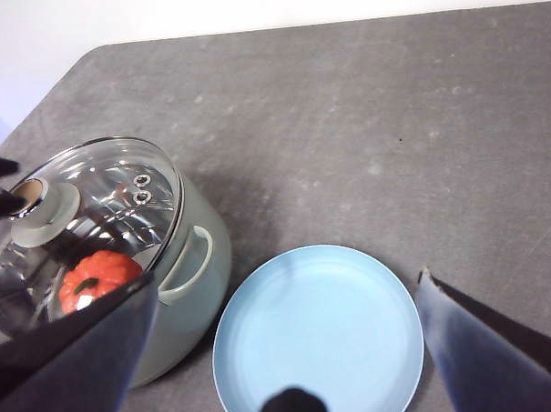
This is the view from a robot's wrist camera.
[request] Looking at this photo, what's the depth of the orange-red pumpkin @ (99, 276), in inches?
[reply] About 15.9 inches.
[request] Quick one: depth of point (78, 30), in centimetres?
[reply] It's about 98.3 centimetres away.
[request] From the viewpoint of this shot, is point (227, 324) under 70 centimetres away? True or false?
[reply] true
